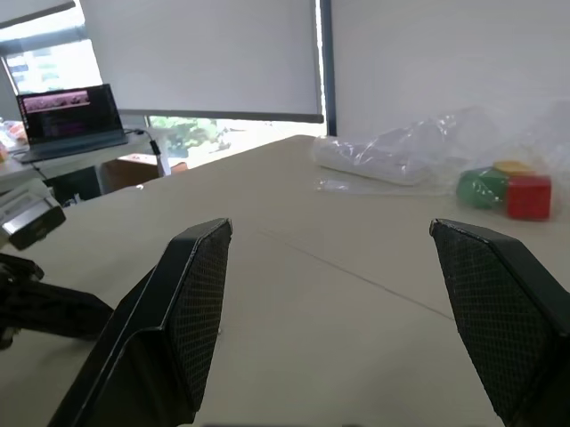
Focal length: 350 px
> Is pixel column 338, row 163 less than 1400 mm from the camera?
yes
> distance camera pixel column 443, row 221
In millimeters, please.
96 mm
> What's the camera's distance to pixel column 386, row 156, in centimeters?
55.0 cm
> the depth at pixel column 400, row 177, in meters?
0.524 m
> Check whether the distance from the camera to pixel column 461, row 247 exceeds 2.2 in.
yes
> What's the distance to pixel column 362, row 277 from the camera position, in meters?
0.317 m
